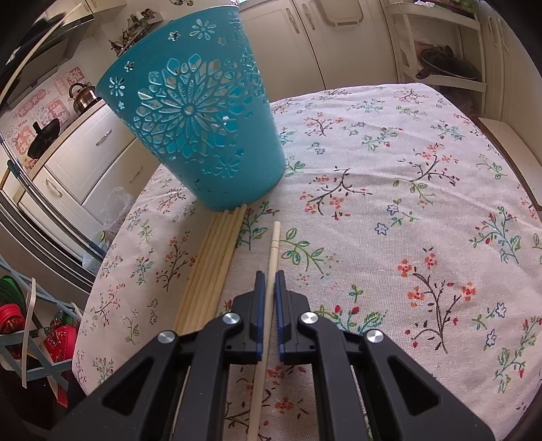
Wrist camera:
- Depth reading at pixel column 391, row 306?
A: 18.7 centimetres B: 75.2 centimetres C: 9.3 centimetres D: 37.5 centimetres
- C
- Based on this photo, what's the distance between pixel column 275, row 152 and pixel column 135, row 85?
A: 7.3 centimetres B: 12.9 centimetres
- B
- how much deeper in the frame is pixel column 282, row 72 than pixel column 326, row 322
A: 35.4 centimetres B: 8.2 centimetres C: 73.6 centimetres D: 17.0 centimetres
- C
